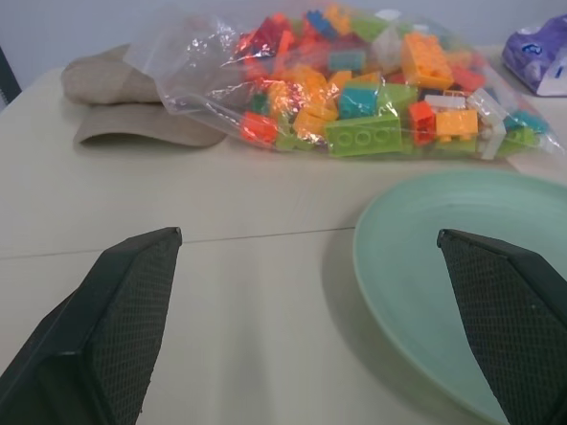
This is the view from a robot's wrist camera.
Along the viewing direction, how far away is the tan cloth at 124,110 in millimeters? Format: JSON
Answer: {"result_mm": 341}
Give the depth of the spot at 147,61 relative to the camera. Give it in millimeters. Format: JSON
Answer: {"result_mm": 277}
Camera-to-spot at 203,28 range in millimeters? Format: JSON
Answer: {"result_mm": 328}
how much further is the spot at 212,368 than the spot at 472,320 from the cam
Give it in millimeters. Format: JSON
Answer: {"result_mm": 100}
